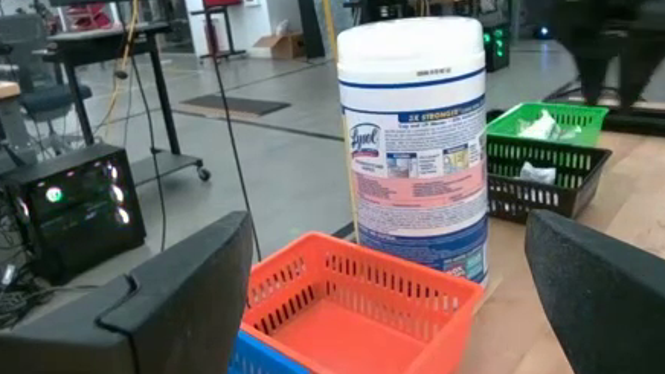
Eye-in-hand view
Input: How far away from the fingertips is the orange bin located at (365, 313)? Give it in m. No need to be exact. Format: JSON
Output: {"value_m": 0.29}
